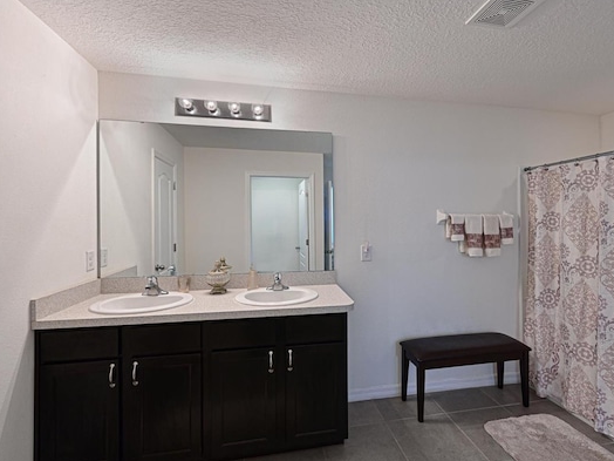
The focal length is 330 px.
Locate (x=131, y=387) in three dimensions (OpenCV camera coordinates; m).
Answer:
(-0.91, 0.83, 1.79)

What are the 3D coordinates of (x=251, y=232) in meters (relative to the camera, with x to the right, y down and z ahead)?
(-0.39, 0.02, 2.43)

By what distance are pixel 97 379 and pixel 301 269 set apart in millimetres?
1341

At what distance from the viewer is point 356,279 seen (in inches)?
101

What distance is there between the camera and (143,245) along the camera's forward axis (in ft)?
7.74

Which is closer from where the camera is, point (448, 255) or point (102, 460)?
point (102, 460)

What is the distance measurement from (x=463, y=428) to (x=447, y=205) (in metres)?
1.62

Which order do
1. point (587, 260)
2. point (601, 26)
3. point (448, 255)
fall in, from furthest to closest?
point (448, 255), point (587, 260), point (601, 26)

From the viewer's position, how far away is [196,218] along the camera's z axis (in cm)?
240

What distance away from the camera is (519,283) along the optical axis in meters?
2.73

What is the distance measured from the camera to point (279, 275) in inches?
93.3

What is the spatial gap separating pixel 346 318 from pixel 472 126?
1.96 metres

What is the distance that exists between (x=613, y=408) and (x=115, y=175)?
3539mm

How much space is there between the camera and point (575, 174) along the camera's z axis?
7.18ft

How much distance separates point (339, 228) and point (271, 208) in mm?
535

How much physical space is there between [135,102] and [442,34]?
198 cm

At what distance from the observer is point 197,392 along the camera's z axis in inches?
72.0

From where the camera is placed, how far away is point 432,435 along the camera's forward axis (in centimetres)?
205

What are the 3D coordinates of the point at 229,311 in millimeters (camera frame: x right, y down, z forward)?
(-418, 443, 1830)

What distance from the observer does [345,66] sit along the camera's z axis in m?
2.13

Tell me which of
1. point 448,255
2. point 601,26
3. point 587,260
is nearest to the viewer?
point 601,26

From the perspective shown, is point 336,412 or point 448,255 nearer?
point 336,412
